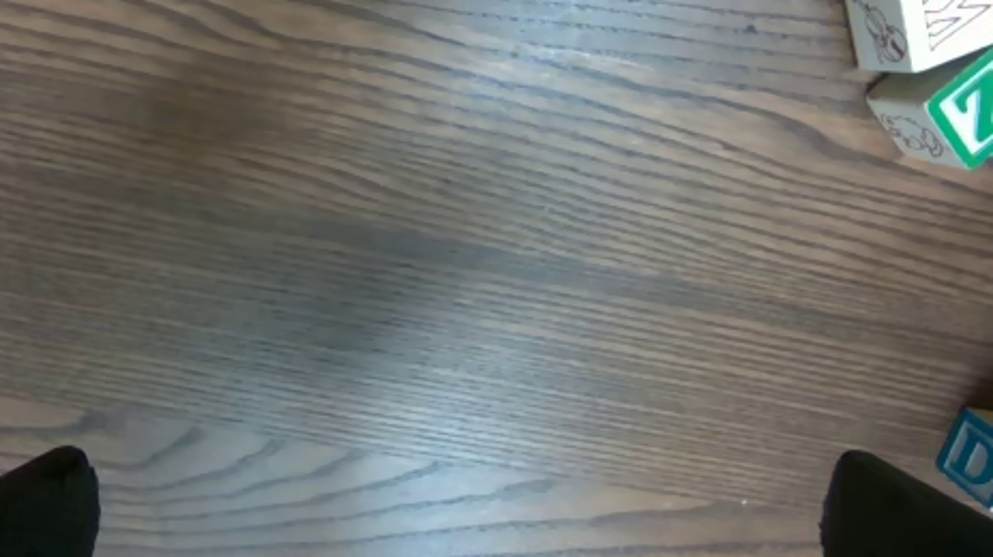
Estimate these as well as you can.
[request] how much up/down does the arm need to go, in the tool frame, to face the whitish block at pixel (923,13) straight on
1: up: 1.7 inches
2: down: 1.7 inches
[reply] 1
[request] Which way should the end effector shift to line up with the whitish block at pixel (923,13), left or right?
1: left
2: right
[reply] 2
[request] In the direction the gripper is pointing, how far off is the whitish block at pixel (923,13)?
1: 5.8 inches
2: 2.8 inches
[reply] 1
